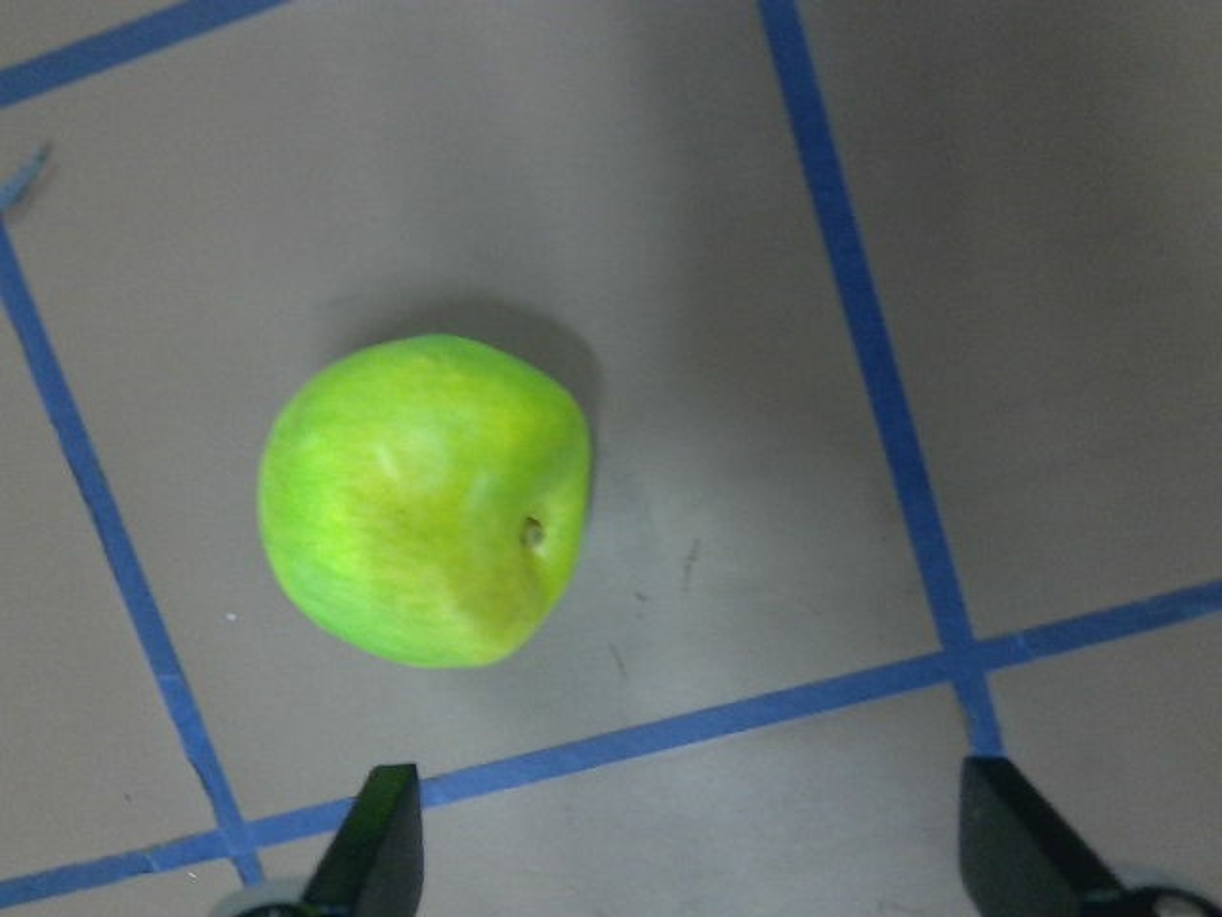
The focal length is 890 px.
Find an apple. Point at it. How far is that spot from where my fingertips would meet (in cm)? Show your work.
Where the fingertips would meet: at (684, 779), depth ≈ 16.0 cm
Apple: at (426, 467), depth ≈ 20.5 cm
Forward = object depth - fingertip depth = 20.5 - 16.0 = 4.5 cm
Right of the fingertips ≈ -5.6 cm
Down from the fingertips ≈ -5.6 cm
Straight-line distance = sqrt(forward^2 + right^2 + down^2) = sqrt(4.5^2 + (-5.6)^2 + (-5.6)^2) = 9.1 cm
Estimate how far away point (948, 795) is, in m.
0.276
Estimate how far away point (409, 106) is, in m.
0.249
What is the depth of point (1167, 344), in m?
0.248
